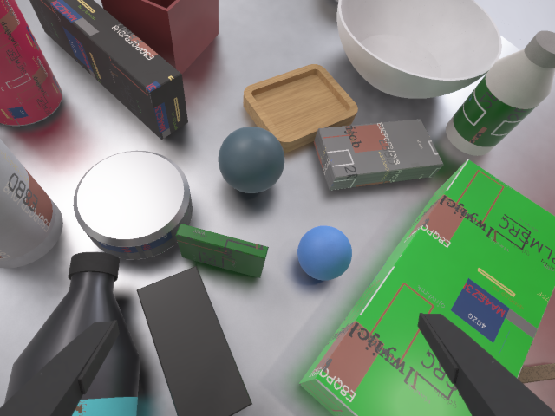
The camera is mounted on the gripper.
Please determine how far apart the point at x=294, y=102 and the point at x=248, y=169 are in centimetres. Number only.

13

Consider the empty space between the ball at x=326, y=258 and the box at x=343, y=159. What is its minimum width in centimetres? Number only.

5

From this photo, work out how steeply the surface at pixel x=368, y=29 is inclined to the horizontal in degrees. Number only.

44

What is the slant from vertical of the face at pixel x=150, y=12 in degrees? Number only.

0

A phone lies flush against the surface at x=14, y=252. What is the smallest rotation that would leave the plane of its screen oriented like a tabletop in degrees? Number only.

90

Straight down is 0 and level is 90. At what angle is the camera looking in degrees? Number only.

29

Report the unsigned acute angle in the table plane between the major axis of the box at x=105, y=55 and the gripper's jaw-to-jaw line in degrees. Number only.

45

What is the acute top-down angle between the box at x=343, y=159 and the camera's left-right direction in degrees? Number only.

13

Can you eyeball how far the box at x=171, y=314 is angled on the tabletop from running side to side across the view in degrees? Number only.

64

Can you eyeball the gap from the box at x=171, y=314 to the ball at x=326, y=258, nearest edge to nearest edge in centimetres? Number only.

7

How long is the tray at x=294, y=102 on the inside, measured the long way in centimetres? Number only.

8

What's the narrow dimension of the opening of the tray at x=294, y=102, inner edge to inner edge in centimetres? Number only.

6

